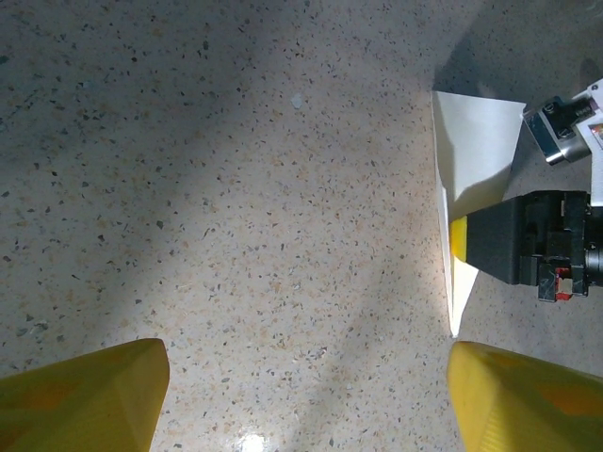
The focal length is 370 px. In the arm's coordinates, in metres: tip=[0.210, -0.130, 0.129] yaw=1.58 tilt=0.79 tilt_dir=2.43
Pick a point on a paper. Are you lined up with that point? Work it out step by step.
Paper: at (476, 129)
Where the gripper would land if lowered straight down: (181, 307)
Gap right in the picture: about 0.249 m
Gap up in the picture: about 0.141 m
Picture right, in the arm's axes = (cos(yaw), sin(yaw)) = (cos(1.58), sin(1.58)) = (-0.009, 1.000)
Picture up, in the arm's axes = (-sin(yaw), cos(yaw)) = (-1.000, -0.009)
Move = gap right * picture right + gap up * picture up = 0.249 * (-0.009, 1.000) + 0.141 * (-1.000, -0.009) = (-0.143, 0.248) m
Goal = tip + move = (0.210, -0.130) + (-0.143, 0.248) = (0.067, 0.118) m
Length of the move = sqrt((-0.143)^2 + 0.248^2) = 0.286 m
Lined up (within 0.02 m)? 0.286 >= 0.02, so no
